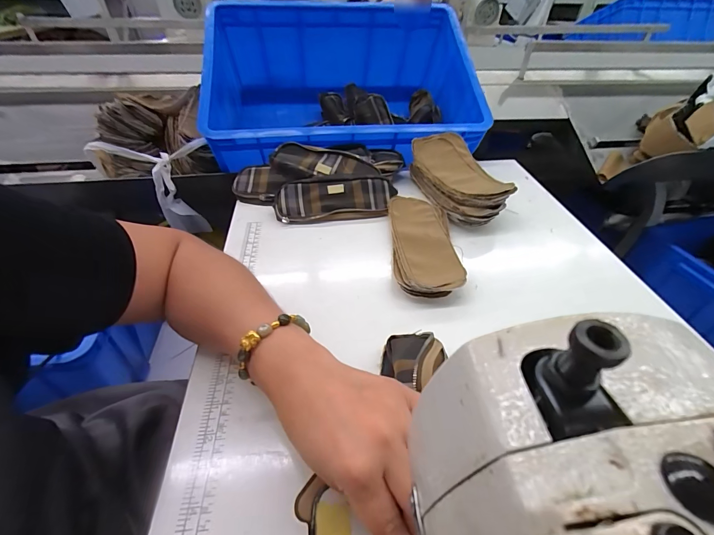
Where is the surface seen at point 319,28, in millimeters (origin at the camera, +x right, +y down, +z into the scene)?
(-83, -526, 714)

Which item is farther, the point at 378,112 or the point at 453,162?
the point at 378,112

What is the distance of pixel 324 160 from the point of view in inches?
21.03

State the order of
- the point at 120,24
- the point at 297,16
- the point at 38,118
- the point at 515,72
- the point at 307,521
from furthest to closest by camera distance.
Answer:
the point at 120,24 → the point at 515,72 → the point at 38,118 → the point at 297,16 → the point at 307,521

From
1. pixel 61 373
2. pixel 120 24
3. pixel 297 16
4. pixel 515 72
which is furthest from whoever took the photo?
pixel 120 24

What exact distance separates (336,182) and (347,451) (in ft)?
1.318

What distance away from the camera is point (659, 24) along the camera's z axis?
1239mm

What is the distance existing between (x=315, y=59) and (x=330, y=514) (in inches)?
34.04

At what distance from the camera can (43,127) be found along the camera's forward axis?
2.578 ft

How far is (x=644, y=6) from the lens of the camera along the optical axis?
4.107ft

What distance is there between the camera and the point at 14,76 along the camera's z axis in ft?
2.534

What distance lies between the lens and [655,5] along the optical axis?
125.1 cm

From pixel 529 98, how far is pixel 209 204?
0.891 metres

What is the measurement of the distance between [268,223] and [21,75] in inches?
31.99

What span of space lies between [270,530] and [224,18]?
0.859 metres

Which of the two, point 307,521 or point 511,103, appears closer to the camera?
point 307,521

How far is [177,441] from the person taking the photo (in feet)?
0.883

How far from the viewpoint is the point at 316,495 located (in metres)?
0.246

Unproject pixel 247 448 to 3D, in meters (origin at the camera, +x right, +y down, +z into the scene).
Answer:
(-0.090, 0.149, 0.268)

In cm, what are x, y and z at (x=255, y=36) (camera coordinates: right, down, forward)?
(-22.3, -50.6, 71.3)

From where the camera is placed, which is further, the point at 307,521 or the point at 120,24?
the point at 120,24

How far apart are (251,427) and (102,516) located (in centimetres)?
21.1

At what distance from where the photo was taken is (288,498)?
0.246 m
